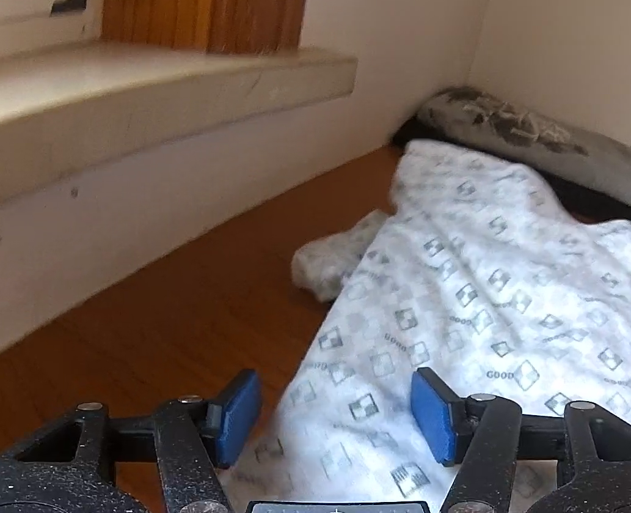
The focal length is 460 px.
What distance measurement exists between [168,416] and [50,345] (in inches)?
5.44

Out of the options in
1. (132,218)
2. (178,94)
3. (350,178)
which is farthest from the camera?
(350,178)

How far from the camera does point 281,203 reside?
0.346 m

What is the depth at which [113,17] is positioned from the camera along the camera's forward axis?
23.6 cm

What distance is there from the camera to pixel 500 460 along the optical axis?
71mm

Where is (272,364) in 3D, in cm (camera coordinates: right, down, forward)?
(-2.0, 5.0, 20.9)

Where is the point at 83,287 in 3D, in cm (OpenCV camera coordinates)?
(-11.9, 1.5, 21.2)

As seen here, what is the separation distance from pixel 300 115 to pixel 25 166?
24.6cm

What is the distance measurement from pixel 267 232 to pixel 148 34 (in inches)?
5.96

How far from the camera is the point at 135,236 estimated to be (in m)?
0.236

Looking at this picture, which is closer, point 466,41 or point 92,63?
point 92,63

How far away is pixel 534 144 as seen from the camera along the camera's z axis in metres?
0.501

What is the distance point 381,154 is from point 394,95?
74 millimetres

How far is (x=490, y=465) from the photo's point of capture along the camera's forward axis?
0.228 feet

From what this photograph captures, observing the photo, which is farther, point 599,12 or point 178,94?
point 599,12

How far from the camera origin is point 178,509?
61 mm

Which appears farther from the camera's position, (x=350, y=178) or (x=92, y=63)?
(x=350, y=178)

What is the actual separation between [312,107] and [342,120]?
0.063 meters

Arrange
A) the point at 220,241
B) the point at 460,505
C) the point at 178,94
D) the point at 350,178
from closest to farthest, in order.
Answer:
the point at 460,505 → the point at 178,94 → the point at 220,241 → the point at 350,178

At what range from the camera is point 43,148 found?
126mm

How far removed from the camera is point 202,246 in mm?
280

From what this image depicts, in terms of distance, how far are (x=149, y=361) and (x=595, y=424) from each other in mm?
178

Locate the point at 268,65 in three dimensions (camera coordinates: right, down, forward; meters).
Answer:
(-0.024, -0.096, 0.215)
